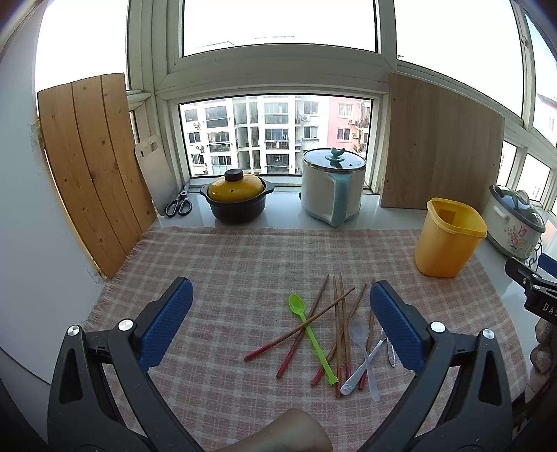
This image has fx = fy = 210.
Say the depth of the spot @ [226, 264]. Report lengths in mm. Number only.
=> 435
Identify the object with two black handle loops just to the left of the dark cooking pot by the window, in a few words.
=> A pair of scissors
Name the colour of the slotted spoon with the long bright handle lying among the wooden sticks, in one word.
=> Green
Give me the depth of point [310, 234]. Report lengths in mm. Number only.
=> 511
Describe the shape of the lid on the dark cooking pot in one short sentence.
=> The lid is round and domed with a knob on top.
Point [393, 241] — depth (mm)? Number only.
=> 476
The chopsticks @ [338, 330] closer than 100 millimeters to the lens?
=> Nope.
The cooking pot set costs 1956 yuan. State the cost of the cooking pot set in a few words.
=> 1956 yuan
